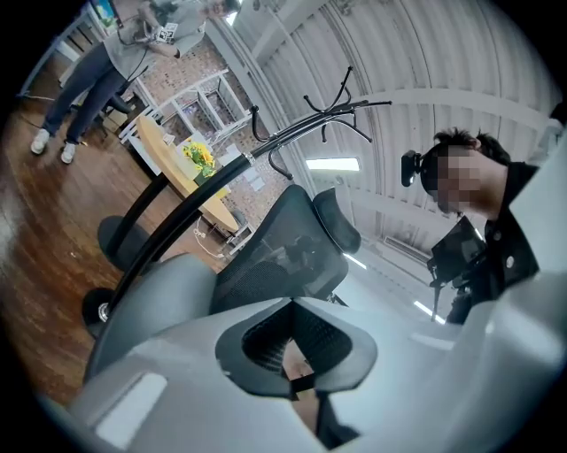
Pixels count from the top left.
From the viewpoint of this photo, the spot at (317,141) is 228.4 centimeters away.
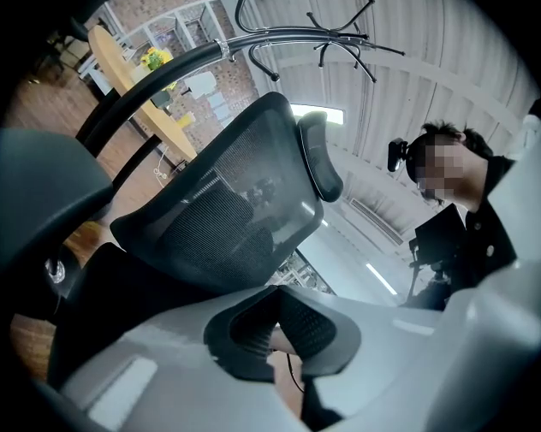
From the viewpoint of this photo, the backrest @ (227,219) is 27.9 centimeters away.
